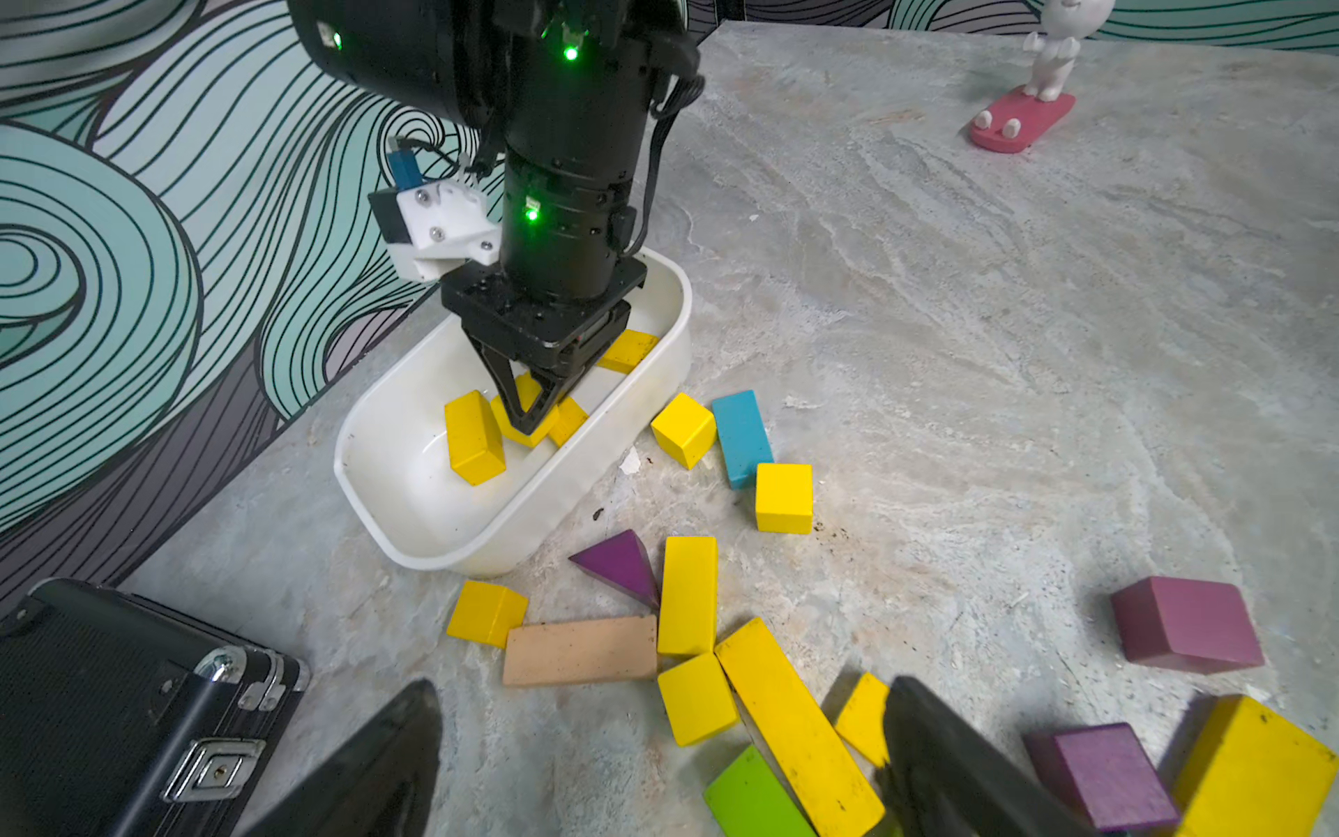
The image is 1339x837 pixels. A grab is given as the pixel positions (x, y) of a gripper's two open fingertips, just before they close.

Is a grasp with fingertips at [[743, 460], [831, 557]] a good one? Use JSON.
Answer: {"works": true}

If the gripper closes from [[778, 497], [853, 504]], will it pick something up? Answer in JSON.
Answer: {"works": false, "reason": "finger_hits_object"}

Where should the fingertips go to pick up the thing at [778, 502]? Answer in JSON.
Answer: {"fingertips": [[740, 504], [831, 506]]}

